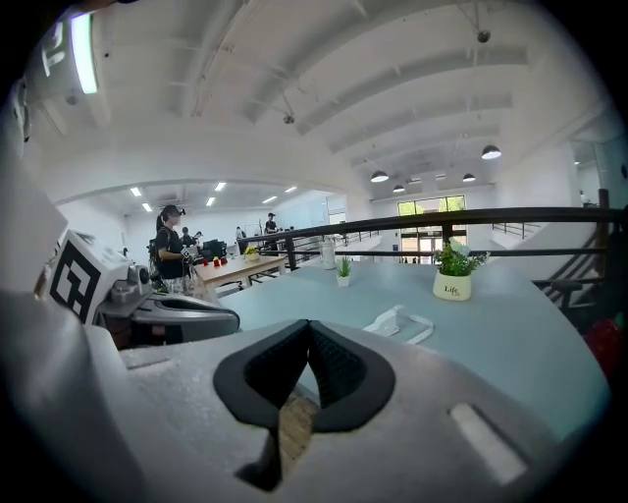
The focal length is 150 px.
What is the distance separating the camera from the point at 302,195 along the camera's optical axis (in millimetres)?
5900

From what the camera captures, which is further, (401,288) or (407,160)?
(407,160)

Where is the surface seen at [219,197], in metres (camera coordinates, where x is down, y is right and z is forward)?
(-1.888, -3.404, 4.927)

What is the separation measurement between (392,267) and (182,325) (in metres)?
0.850

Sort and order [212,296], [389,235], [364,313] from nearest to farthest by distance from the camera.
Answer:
1. [364,313]
2. [212,296]
3. [389,235]

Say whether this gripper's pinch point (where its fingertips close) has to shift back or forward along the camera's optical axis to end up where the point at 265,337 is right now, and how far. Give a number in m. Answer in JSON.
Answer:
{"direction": "back", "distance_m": 0.033}

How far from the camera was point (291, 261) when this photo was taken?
1.681 meters

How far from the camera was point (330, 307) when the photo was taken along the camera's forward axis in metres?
0.472

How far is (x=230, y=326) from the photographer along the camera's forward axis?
126 mm

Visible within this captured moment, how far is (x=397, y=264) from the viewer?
0.772m

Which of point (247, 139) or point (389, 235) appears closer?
point (247, 139)

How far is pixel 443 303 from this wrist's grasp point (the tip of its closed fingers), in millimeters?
486

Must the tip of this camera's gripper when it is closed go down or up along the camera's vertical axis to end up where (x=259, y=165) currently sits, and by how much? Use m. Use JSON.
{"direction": "up", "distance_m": 1.855}

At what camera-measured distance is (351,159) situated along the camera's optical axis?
477.5 centimetres

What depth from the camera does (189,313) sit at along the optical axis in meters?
0.107

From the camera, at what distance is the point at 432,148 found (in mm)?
3580

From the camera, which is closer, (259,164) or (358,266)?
(358,266)

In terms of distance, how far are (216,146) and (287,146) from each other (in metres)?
1.754

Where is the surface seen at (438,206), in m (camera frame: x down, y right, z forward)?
(-1.658, 5.114, 4.755)

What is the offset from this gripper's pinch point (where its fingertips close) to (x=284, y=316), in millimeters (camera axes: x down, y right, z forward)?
(166, -76, 341)

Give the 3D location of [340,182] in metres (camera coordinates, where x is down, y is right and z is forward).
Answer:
(-2.299, 1.073, 4.870)

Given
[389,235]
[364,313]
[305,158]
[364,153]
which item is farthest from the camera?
[389,235]

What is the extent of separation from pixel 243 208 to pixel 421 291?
609.2 centimetres

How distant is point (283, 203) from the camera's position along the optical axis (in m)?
5.906

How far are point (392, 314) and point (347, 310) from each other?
165 mm

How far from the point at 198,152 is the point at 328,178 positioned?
3.569 metres

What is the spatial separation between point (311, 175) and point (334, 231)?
3.408 meters
